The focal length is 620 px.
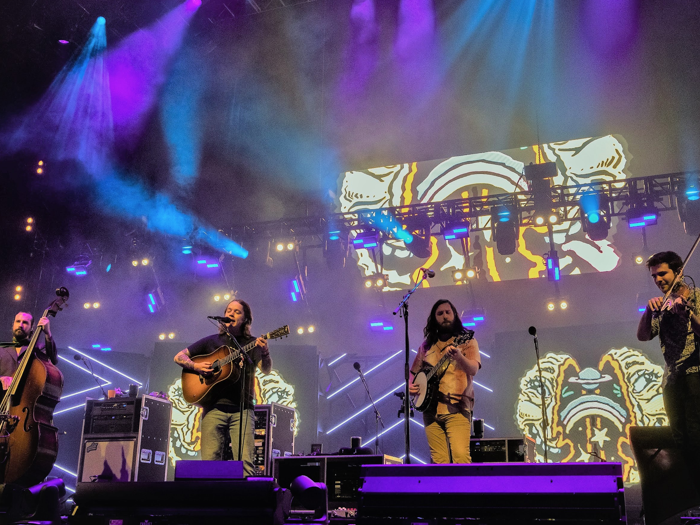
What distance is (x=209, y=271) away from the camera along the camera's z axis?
12.5 metres

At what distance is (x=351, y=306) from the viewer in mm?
12634

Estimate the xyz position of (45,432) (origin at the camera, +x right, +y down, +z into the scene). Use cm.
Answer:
(-227, 127, 467)

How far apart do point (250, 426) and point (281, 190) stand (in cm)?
836

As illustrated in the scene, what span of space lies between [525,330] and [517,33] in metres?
5.14

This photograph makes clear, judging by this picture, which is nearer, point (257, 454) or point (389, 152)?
point (257, 454)

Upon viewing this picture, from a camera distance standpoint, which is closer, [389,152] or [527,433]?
[527,433]

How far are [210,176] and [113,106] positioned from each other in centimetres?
214

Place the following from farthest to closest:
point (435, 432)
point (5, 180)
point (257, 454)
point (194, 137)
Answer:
point (194, 137), point (5, 180), point (257, 454), point (435, 432)

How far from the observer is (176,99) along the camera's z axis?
1144cm

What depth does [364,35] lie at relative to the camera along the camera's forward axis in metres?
11.0

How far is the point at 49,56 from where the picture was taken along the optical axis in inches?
393

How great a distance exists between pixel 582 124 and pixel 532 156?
1037 mm

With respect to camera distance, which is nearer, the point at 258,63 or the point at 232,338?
the point at 232,338

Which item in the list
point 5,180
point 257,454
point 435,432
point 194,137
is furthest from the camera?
point 194,137

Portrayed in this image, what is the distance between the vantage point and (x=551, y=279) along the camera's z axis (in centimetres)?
1043

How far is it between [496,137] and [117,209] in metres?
7.17

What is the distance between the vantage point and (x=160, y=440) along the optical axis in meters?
7.36

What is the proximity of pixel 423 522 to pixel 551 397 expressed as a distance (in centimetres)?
774

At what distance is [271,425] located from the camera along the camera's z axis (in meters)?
7.53

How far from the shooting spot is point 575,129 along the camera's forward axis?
1119cm

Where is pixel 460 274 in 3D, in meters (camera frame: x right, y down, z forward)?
(2.01, 0.23, 11.30)

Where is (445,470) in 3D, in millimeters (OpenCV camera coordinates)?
(490, 1067, 3176)
